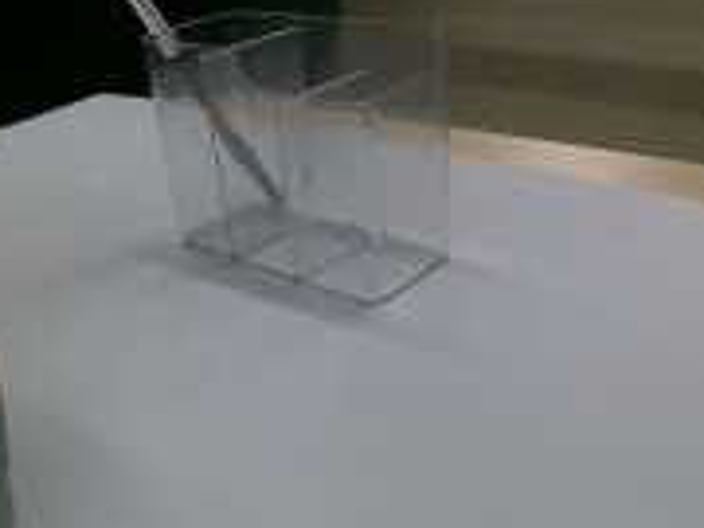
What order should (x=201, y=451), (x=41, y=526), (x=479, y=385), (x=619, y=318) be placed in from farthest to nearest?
1. (x=619, y=318)
2. (x=479, y=385)
3. (x=201, y=451)
4. (x=41, y=526)

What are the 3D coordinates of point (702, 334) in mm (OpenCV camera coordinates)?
(127, 26, 310)

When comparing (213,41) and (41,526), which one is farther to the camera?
(213,41)

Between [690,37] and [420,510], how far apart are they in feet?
4.573

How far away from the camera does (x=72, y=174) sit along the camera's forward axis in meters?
0.532

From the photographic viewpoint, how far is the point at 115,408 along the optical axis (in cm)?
29.8

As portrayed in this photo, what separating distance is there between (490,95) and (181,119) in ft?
4.580

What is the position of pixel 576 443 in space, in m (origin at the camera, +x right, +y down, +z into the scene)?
(0.069, 0.056, 0.260)

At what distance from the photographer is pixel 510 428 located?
10.65 inches

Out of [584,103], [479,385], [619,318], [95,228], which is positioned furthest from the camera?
[584,103]

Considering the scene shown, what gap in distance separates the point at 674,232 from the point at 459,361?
0.471ft

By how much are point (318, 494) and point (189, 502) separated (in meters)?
0.039

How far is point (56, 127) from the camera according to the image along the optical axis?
24.99 inches

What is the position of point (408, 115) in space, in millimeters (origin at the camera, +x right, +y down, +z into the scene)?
(22, -57, 332)

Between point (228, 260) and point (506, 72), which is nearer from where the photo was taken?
point (228, 260)

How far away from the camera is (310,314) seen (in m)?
0.348

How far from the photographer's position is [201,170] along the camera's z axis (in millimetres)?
386

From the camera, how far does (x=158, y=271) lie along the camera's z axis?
395 mm

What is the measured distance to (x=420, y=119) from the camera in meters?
0.338

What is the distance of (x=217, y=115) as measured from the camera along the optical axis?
36.0 centimetres

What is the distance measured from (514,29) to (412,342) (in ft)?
4.620

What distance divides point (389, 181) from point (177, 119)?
0.108m
